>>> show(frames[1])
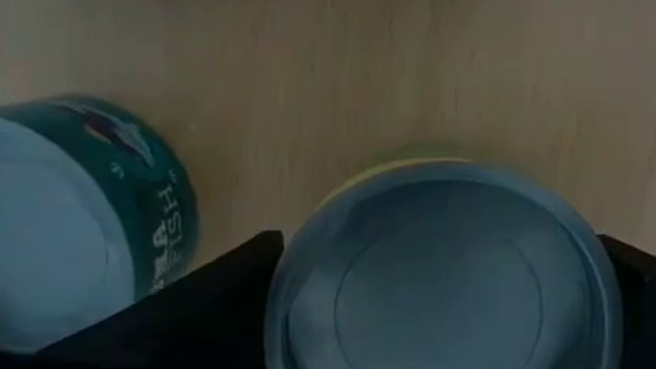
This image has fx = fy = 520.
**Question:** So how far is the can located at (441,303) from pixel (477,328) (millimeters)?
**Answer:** ~8 millimeters

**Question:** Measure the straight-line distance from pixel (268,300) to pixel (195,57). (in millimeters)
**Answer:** ~111 millimeters

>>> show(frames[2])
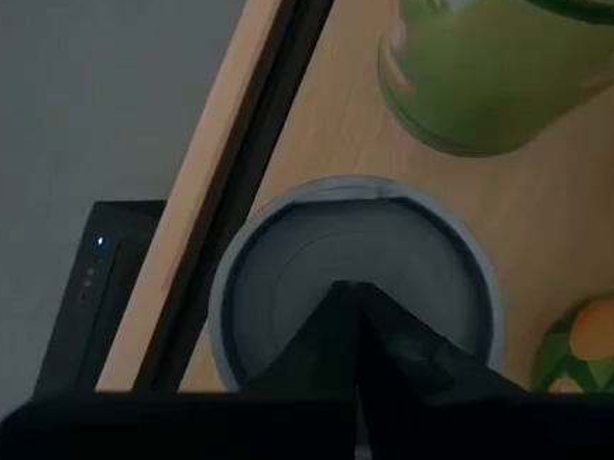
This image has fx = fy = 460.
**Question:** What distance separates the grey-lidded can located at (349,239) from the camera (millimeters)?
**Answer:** ~110 millimeters

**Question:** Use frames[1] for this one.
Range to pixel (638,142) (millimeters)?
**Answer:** ~160 millimeters

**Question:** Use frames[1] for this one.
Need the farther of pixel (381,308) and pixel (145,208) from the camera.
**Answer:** Pixel (145,208)

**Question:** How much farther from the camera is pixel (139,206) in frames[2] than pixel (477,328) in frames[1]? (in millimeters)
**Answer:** 500 millimeters

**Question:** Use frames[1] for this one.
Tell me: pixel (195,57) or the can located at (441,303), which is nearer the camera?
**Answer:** The can located at (441,303)

